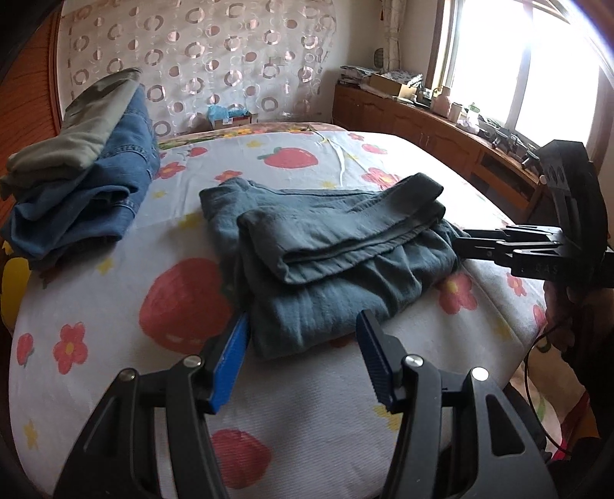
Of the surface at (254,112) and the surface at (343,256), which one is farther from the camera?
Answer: surface at (254,112)
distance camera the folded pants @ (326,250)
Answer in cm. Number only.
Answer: 13.6
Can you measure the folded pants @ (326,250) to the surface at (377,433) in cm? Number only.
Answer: 11.1
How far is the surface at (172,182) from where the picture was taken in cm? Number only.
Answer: 25.2
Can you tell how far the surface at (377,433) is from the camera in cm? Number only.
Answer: 9.7
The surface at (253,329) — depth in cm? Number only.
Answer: 11.7
